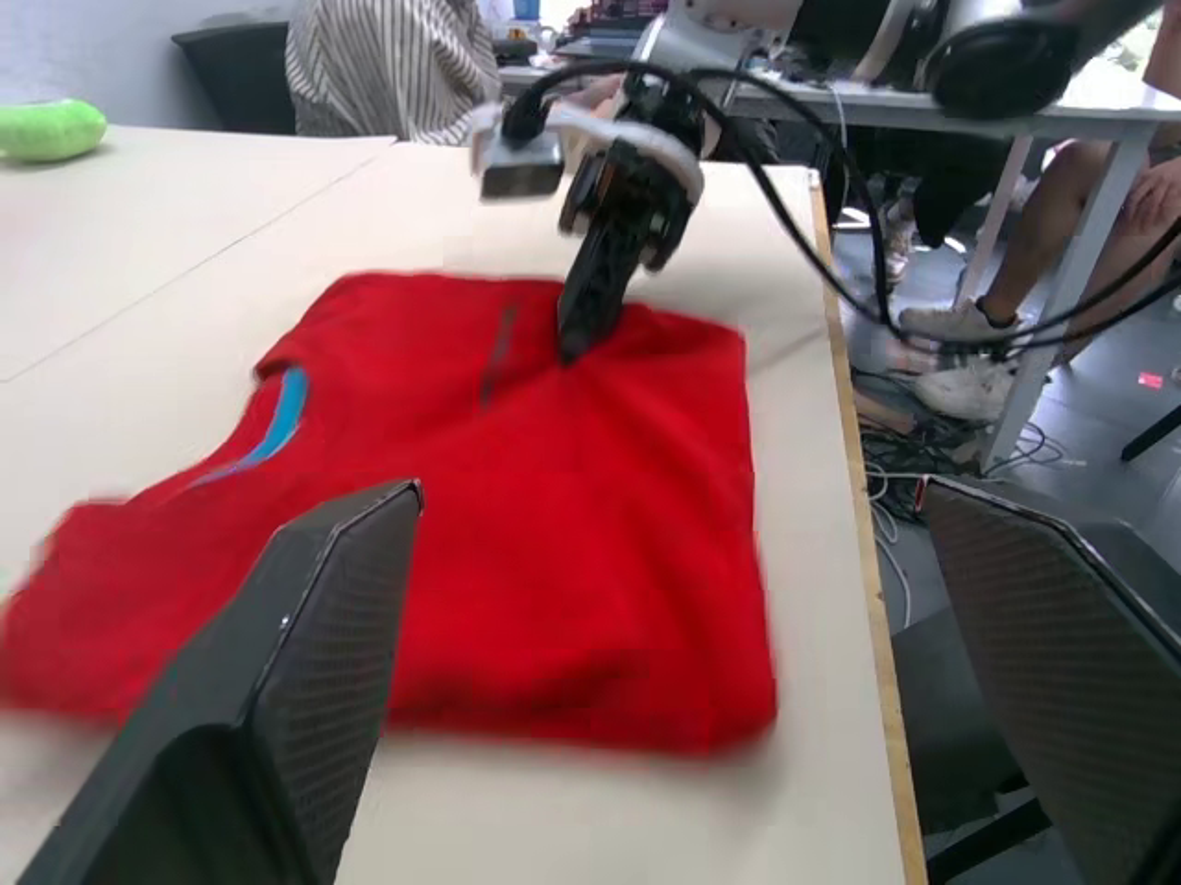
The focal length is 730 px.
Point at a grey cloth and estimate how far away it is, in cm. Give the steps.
Pixel: (403, 69)
Opposite edges: (286, 72), (497, 72)
Apparent size = 497 − 286 = 211 px
True size ≈ 28.1 cm
Depth = focal length × true size ÷ apparent size = 730 × 28.1 ÷ 211 = 97.2 cm
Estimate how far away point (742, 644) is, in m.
0.205
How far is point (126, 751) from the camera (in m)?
0.053
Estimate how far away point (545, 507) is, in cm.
25.3
